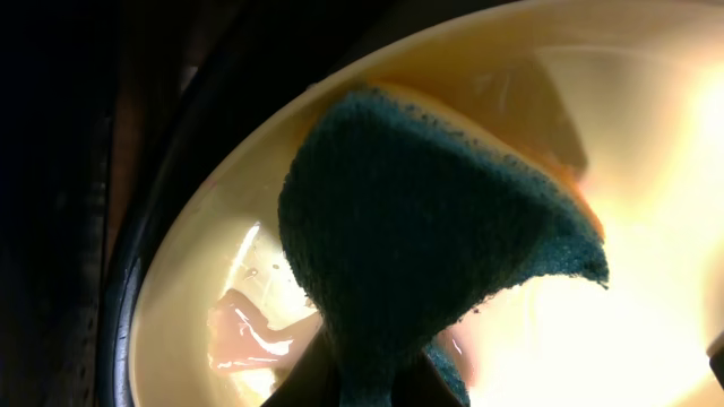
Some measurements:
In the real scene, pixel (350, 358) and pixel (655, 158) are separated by 0.085 m, point to point.
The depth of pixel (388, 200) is 0.067 m.
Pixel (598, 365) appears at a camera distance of 0.121 m.
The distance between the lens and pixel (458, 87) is 0.076 m.
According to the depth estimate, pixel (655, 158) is 0.087 m from the camera.
